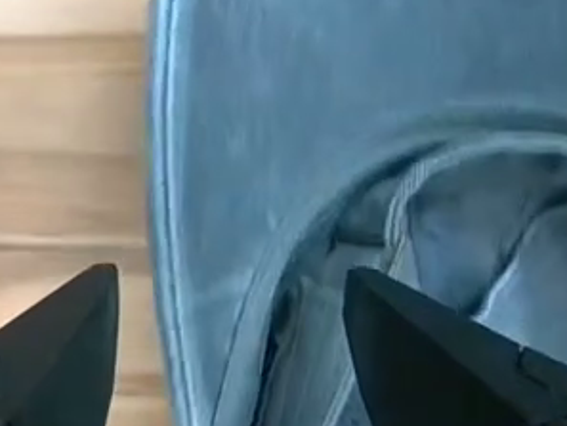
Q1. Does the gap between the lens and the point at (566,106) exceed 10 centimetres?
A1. yes

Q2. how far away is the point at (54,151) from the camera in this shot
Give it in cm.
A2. About 15.7 centimetres.

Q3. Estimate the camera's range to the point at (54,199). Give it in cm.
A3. Roughly 16.2 centimetres.

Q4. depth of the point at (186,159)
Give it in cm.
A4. Its depth is about 15.2 centimetres.

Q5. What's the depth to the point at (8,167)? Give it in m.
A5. Somewhere near 0.156 metres.

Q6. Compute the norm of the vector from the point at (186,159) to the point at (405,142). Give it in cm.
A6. I get 6.0 centimetres.

